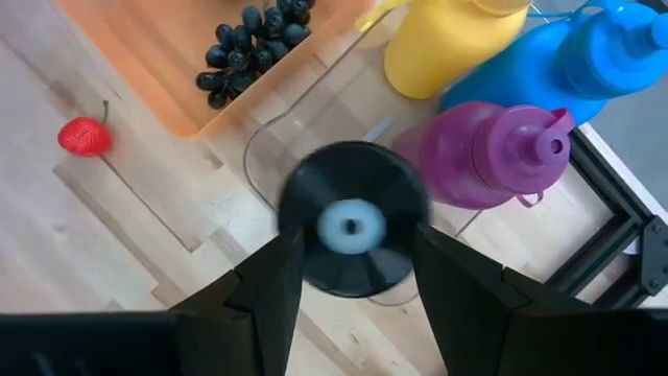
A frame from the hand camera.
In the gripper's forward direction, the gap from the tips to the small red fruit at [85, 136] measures 8.3 inches.
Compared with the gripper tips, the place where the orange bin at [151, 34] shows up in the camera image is higher.
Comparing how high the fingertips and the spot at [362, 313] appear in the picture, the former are higher.
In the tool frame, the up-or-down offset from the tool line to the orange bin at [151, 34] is 3.1 inches up.
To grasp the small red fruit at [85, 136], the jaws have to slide left.
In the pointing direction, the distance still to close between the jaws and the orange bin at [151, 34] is 10.9 inches.
